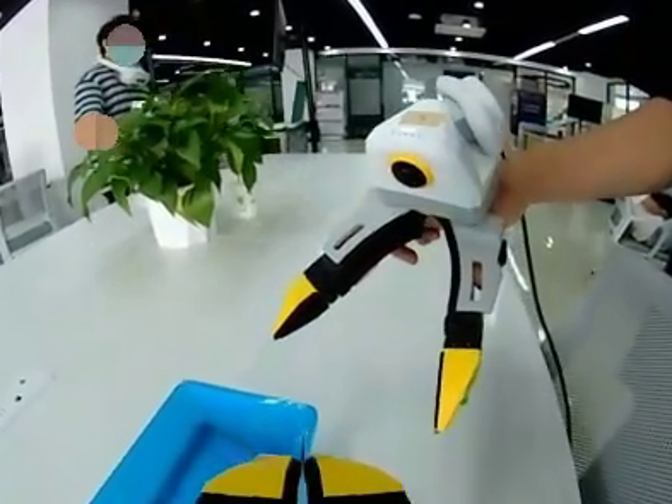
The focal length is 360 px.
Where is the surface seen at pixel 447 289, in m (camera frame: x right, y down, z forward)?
(0.165, 0.052, 0.514)

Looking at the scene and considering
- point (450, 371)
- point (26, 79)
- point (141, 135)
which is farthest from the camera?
point (26, 79)

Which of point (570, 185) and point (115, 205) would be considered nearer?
point (570, 185)

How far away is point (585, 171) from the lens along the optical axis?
0.225 meters

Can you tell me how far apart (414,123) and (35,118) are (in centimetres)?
341.7

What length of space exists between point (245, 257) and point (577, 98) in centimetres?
526.9

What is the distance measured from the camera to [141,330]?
42.2cm

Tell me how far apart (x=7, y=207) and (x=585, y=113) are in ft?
20.381

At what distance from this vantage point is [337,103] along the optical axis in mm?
6020

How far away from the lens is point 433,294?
500 millimetres

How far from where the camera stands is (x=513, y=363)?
35.9 cm

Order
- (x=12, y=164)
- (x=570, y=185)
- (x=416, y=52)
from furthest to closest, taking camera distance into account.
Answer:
(x=416, y=52), (x=12, y=164), (x=570, y=185)

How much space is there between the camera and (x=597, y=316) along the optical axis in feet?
1.063

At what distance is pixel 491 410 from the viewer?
299 millimetres

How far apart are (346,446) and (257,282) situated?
32.1 centimetres

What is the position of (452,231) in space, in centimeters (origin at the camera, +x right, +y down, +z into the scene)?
(7.4, -1.4, 22.3)

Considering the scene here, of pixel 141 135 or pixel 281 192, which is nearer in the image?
pixel 141 135

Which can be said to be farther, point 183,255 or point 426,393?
point 183,255

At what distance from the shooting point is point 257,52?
15.925 feet

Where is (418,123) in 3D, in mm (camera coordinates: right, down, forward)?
(47, -72, 191)

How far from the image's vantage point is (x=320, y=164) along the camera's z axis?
1459 millimetres

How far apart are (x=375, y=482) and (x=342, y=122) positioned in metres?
6.481

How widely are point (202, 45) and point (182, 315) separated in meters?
5.589
